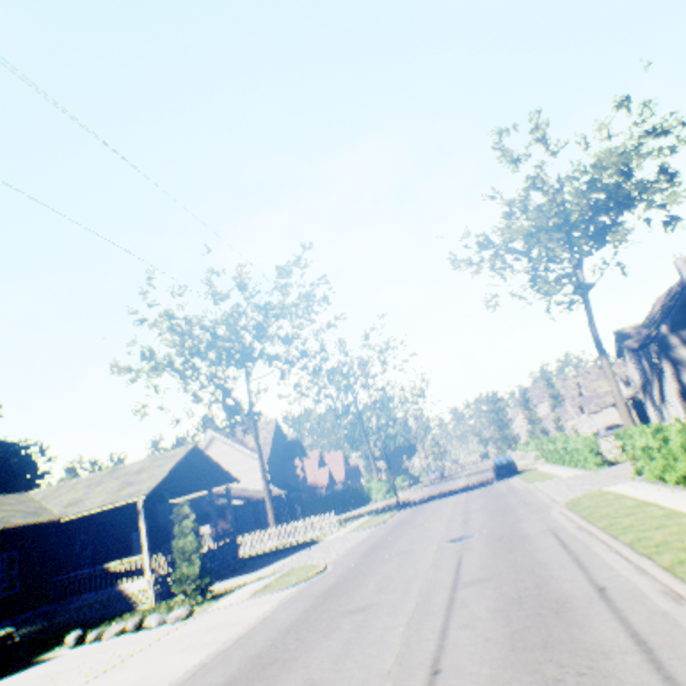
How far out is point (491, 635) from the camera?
31.8 ft

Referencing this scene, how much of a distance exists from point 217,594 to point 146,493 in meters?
5.85

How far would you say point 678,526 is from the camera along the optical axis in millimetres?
13053

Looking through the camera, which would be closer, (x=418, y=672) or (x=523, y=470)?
(x=418, y=672)

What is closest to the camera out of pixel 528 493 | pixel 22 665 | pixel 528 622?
pixel 528 622

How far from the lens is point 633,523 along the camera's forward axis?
14.8 meters

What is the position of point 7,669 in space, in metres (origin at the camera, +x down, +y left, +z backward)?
(9.42, 9.97, -18.55)

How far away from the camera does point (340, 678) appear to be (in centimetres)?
963

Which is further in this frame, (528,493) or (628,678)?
(528,493)

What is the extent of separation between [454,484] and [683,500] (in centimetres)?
4600

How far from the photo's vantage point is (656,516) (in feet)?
48.7

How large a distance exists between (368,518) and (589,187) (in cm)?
2748

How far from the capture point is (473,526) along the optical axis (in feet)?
76.0

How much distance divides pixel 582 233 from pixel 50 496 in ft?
128

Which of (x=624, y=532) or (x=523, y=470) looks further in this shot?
(x=523, y=470)

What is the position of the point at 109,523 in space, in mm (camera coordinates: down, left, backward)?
(9506, 12846, -33031)

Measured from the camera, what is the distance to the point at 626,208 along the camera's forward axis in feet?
122

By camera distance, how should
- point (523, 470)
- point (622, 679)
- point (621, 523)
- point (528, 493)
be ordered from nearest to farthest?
point (622, 679), point (621, 523), point (528, 493), point (523, 470)

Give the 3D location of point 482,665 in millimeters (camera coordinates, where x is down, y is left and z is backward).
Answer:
(4237, -1880, -8524)

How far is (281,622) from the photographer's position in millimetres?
15069

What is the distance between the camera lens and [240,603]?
1977cm

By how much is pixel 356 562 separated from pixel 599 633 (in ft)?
48.7

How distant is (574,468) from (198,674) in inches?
1186
